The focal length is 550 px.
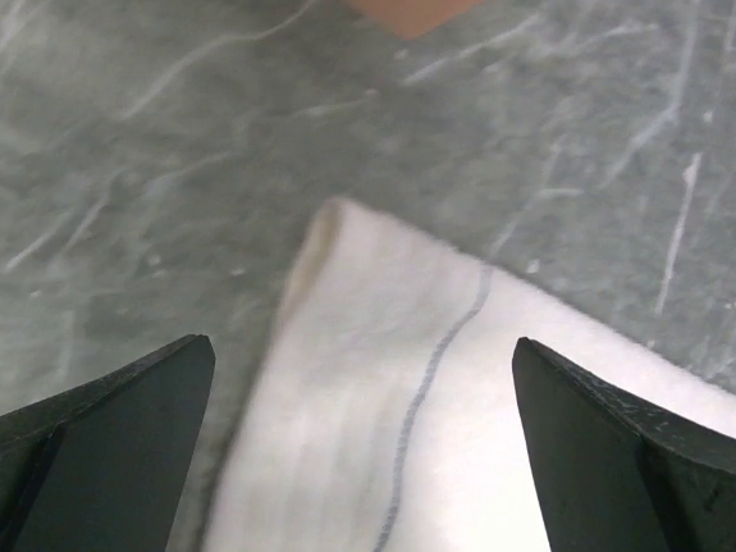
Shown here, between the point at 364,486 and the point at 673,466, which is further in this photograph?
the point at 364,486

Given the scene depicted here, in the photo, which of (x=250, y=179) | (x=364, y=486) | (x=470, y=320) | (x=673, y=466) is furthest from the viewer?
(x=470, y=320)

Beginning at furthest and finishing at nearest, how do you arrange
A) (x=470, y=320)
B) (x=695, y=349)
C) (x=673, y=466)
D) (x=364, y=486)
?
(x=695, y=349)
(x=470, y=320)
(x=364, y=486)
(x=673, y=466)

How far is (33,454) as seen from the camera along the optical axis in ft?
0.25

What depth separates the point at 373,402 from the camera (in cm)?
21.5

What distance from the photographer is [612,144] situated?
0.28 m

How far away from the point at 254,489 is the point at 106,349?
70mm

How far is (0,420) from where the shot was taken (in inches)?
3.50

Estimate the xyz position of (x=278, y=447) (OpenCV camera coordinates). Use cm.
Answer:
(-3.2, 6.1, 19.7)

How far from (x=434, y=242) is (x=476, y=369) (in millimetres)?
59

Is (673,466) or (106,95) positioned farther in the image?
(106,95)

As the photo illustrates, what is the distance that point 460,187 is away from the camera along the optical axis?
23.2 centimetres

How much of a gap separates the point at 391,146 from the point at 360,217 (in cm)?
3.1

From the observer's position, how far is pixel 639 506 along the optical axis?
75 mm

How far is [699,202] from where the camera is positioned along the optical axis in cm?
31.7

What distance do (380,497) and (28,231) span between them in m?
0.15

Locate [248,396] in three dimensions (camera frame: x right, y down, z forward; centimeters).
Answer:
(-4.1, 4.2, 19.1)

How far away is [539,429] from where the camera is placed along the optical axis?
0.12 m

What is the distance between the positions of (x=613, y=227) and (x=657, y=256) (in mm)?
41

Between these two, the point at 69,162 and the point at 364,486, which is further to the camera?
the point at 364,486

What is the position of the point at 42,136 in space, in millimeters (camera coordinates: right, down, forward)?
(-93, -40, 160)

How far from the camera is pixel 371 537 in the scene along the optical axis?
0.22m

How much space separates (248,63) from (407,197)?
0.08 meters
